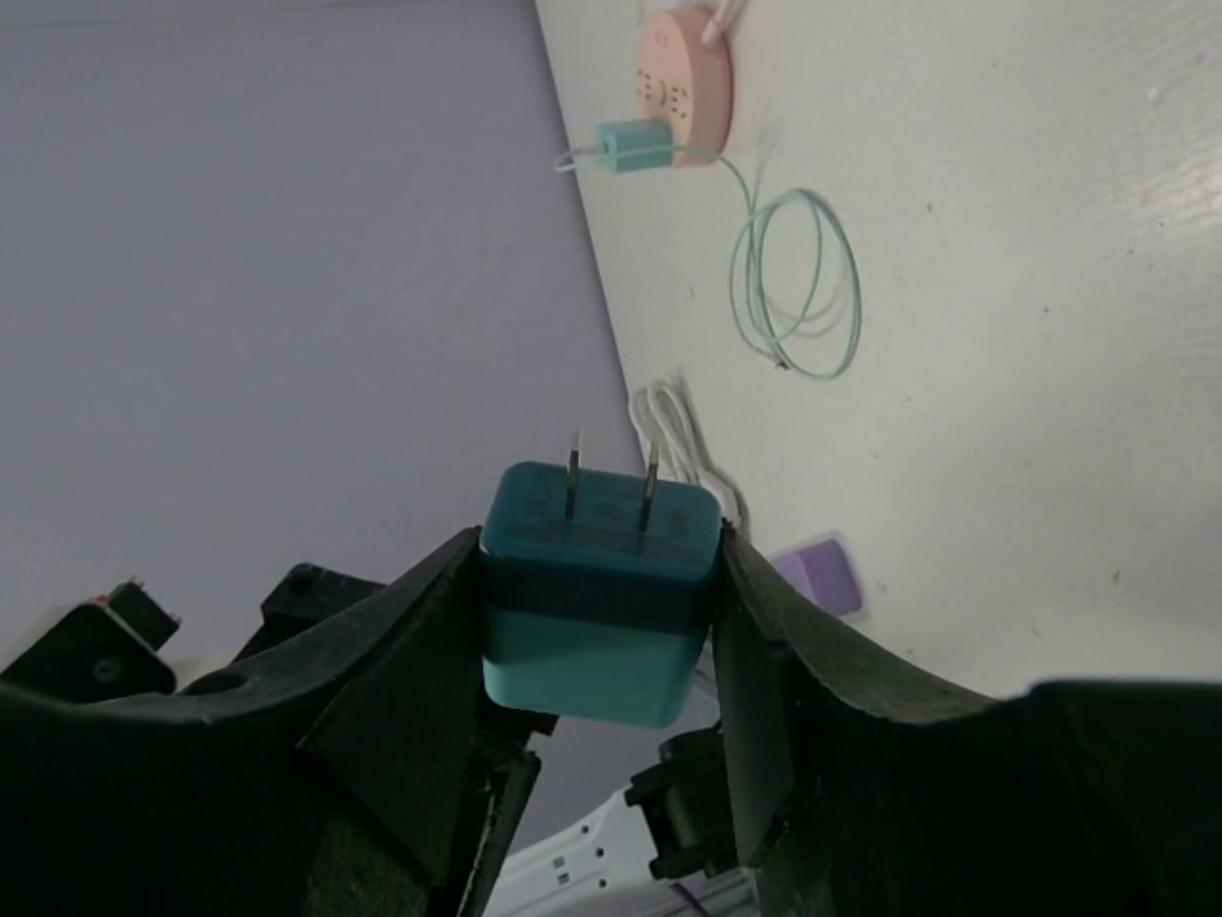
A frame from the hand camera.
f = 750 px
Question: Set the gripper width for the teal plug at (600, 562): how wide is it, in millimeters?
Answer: 38 mm.

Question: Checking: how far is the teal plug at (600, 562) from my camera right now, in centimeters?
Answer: 12 cm.

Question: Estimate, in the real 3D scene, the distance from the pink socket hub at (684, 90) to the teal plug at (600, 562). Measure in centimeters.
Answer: 44 cm.

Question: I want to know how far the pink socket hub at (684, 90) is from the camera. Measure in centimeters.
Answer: 48 cm.

